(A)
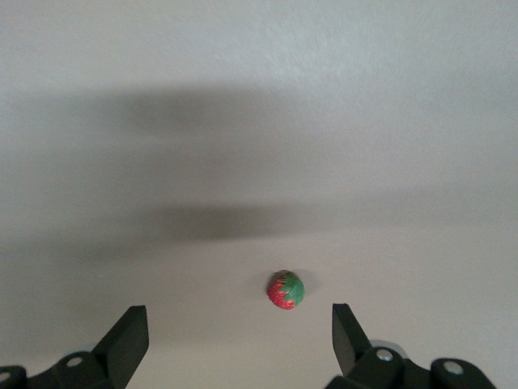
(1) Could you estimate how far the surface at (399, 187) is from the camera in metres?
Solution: 0.282 meters
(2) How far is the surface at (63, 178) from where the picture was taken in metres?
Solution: 0.270 meters
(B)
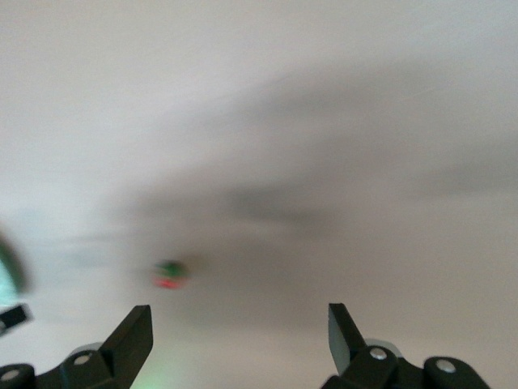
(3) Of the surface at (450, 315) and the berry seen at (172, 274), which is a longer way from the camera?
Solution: the berry seen at (172, 274)
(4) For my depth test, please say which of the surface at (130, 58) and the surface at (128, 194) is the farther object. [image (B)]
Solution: the surface at (128, 194)
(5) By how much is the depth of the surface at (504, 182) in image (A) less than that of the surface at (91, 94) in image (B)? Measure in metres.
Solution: 0.065 meters
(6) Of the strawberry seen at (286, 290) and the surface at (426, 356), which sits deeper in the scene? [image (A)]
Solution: the surface at (426, 356)
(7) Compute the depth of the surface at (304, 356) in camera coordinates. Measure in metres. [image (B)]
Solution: 0.379 meters
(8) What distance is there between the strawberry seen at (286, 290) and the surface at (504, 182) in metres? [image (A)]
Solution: 0.223 meters
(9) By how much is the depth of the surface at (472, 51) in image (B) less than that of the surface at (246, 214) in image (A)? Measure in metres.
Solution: 0.088 meters
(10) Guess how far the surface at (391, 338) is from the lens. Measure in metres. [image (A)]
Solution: 0.345 meters
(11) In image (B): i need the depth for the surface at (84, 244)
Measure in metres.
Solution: 0.471 meters
